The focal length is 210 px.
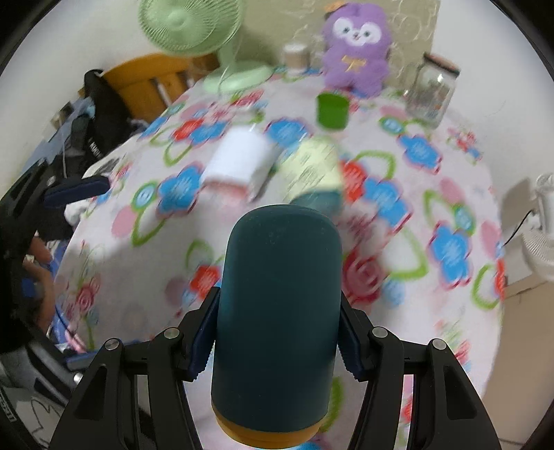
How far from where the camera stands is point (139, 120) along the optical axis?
2.427 feet

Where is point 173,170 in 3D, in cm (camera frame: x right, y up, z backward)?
(-15.9, 10.5, -29.7)

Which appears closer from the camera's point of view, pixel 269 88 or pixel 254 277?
pixel 254 277

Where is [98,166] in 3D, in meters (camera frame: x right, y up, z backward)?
(-0.571, 0.227, -0.483)

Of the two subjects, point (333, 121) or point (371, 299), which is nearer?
point (371, 299)

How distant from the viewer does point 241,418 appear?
0.066 metres

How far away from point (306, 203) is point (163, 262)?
181mm

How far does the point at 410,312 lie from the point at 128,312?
12.96 inches

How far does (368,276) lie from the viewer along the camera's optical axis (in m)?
0.202

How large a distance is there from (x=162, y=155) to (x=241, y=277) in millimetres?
336

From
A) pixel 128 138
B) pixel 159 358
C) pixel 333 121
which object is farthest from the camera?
pixel 128 138

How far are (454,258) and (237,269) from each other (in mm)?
261

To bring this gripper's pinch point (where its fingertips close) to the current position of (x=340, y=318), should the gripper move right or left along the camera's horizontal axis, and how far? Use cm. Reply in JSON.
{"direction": "right", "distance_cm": 2.9}

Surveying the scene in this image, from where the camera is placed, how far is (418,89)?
249mm

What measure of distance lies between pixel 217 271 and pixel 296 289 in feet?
0.526

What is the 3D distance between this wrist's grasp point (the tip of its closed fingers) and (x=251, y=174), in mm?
132

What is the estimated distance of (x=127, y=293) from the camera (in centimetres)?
22.2

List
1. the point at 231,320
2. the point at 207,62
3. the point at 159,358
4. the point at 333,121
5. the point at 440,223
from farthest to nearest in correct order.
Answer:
the point at 207,62 > the point at 333,121 > the point at 440,223 > the point at 231,320 > the point at 159,358

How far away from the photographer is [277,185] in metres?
0.259

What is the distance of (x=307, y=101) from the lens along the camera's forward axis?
0.336m

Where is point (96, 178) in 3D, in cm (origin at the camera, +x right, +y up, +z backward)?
(-11.8, 3.8, -10.0)

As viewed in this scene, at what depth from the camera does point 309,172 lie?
0.182m

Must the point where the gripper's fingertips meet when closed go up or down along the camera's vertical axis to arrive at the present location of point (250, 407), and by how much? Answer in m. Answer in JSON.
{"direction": "down", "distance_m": 0.034}

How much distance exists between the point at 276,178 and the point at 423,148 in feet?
0.834

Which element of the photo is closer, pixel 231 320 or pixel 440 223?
pixel 231 320

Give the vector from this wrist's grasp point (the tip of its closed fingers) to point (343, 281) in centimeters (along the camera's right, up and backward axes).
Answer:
(6.8, -0.8, -7.5)

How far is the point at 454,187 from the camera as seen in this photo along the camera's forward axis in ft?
0.768
